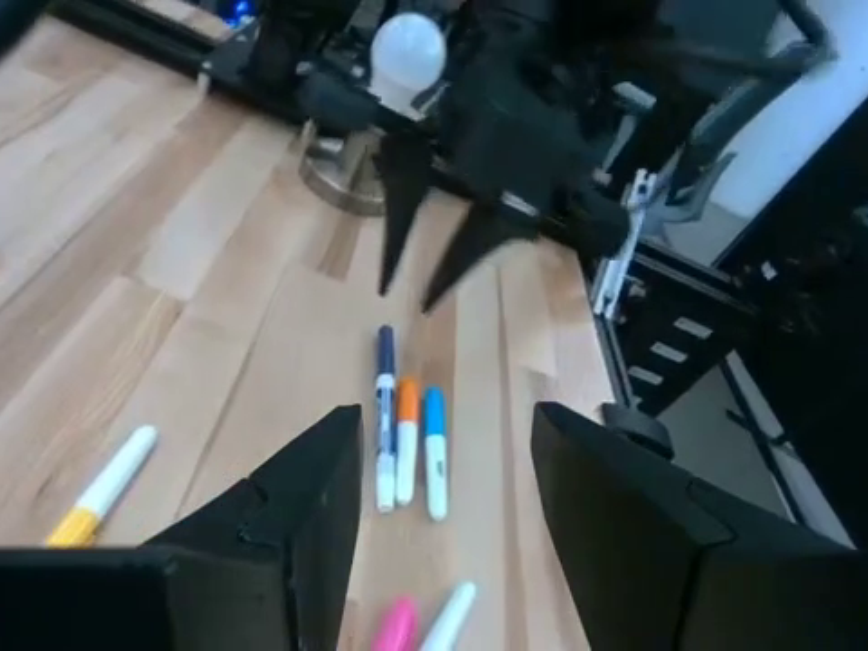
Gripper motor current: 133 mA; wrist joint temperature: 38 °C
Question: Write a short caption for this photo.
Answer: Robot grippers over colorful markers on a wooden table

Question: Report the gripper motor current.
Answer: 133 mA

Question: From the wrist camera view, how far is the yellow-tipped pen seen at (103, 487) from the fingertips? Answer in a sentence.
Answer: Measured from the fingertips, the yellow-tipped pen seen at (103, 487) is 0.196 meters away.

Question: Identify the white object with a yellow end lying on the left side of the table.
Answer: a marker with a yellow cap

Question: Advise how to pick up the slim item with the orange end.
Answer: Grip it gently around the middle, taking care not to knock the ones lying on either side.

